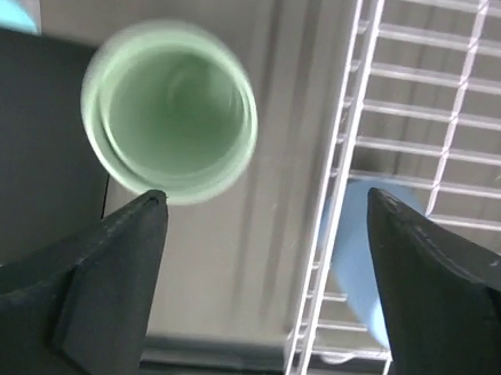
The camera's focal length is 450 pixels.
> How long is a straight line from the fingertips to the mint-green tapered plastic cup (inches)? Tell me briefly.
It measures 8.7 in.
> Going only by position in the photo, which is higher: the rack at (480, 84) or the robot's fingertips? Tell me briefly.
In the photo, the rack at (480, 84) appears higher than the robot's fingertips.
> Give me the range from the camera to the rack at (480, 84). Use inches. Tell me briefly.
Depth: 14.1 in.
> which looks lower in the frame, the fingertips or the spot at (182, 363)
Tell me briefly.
The spot at (182, 363) is lower in the frame.
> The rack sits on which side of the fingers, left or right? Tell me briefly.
For the rack, it's right.
